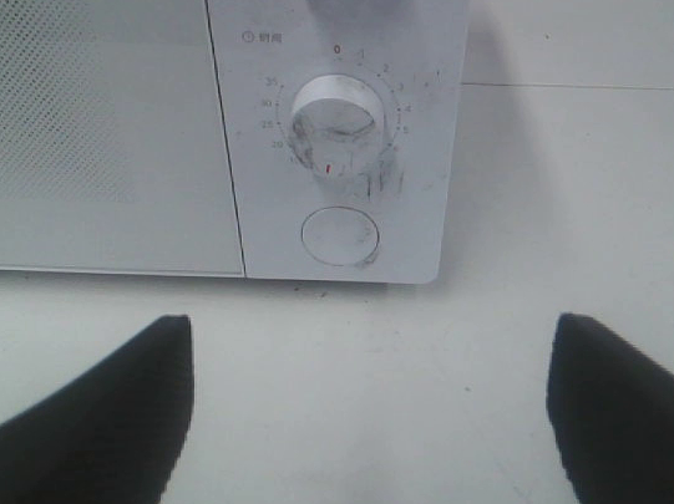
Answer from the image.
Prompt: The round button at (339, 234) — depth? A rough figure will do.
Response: Approximately 28 cm.

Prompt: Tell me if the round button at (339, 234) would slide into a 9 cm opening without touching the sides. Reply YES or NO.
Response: YES

